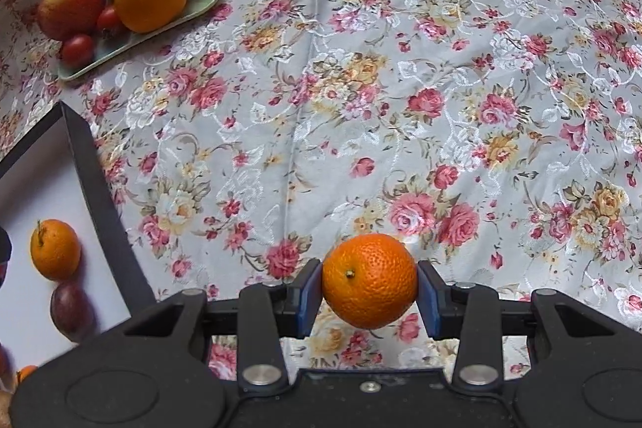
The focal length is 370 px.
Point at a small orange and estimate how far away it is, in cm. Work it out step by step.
Pixel: (369, 277)
Edges: (327, 301), (412, 259)
Apparent span = √((412 - 327)² + (301 - 259)²) = 95 px
Physical span ≈ 3.2 cm
Depth = focal length × physical span / apparent span = 370 × 3.2 / 95 = 12.5 cm
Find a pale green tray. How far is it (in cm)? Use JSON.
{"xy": [108, 48], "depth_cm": 26.1}
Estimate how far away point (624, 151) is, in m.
0.23
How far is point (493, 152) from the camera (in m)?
0.23
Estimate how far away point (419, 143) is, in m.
0.23
